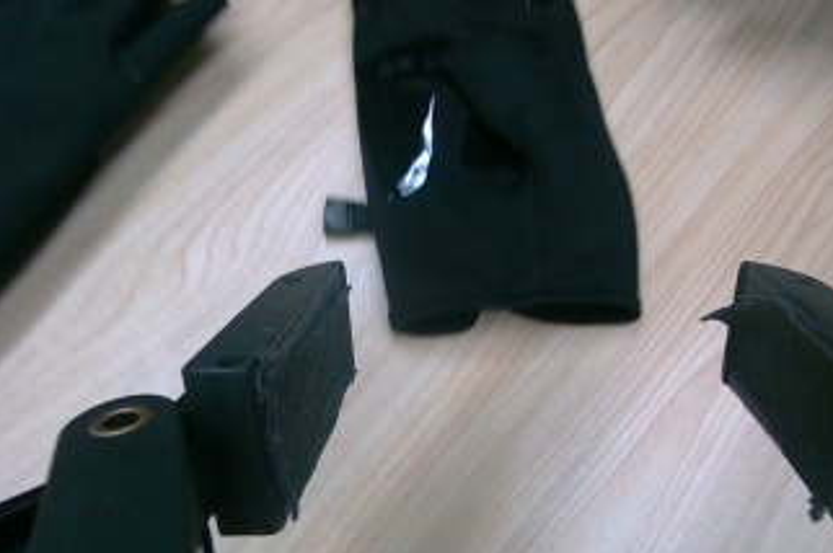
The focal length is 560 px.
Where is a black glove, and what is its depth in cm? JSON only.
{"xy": [500, 200], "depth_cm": 19.3}
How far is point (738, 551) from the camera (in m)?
0.171
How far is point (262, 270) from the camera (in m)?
0.185
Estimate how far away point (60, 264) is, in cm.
17.7
